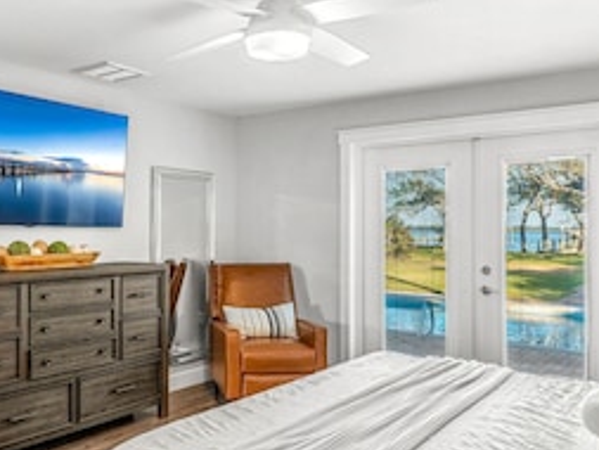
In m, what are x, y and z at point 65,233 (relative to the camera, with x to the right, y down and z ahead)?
(-1.63, 0.06, 4.11)

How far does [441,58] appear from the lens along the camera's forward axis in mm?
3802

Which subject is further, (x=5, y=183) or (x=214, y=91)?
(x=214, y=91)

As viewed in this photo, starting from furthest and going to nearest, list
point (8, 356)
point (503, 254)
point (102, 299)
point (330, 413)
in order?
1. point (503, 254)
2. point (102, 299)
3. point (8, 356)
4. point (330, 413)

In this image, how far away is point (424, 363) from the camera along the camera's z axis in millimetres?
3027

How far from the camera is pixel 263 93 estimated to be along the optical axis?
466 cm

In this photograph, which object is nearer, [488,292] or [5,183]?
[5,183]

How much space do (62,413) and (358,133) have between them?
9.65ft

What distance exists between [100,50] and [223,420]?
2.32 meters

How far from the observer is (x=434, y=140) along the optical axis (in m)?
4.75

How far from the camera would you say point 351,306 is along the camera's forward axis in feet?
16.4

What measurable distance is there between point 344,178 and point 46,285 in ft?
8.18

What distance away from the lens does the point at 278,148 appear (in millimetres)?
5389

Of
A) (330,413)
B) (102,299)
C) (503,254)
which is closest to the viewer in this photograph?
(330,413)

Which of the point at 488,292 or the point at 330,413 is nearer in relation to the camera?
the point at 330,413

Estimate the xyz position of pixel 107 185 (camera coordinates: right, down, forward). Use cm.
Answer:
(-139, -28, 430)

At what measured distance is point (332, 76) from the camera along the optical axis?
420 centimetres

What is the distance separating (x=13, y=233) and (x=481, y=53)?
303cm

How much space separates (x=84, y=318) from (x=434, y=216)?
2634 mm

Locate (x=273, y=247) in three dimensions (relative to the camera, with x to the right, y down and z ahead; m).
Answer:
(-0.26, 0.20, 5.40)

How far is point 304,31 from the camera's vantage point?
2415mm

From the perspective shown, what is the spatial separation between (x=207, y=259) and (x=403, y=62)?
2.41 meters

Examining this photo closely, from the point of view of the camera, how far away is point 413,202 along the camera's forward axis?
4877 mm
